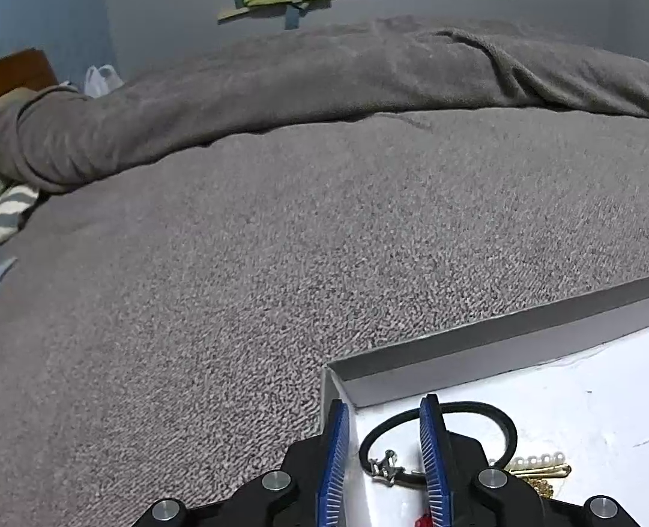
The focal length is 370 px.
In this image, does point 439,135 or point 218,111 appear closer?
point 439,135

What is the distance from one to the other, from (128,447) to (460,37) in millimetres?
682

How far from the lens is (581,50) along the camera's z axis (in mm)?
469

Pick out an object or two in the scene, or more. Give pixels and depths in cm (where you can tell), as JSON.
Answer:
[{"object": "grey blanket", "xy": [265, 222], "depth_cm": 30.9}, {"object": "hair tie", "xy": [510, 431]}]

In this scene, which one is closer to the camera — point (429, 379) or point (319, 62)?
point (429, 379)

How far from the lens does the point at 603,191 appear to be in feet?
0.84

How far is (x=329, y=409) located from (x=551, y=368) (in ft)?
0.34

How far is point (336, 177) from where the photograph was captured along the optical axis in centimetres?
35.3

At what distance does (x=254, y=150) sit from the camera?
47.1 centimetres

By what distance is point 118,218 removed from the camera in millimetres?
418

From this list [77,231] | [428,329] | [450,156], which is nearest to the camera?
[428,329]

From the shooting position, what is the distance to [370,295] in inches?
8.24

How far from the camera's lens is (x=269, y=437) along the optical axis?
14.8 centimetres

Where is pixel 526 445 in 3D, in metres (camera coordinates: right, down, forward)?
(0.078, 0.070, 0.117)

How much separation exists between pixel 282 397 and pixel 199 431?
0.04 metres

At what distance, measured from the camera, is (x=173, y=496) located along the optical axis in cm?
13.2

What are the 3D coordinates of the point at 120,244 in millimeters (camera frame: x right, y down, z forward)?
(-218, -27, 353)

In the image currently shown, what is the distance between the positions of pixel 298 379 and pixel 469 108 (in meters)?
0.49
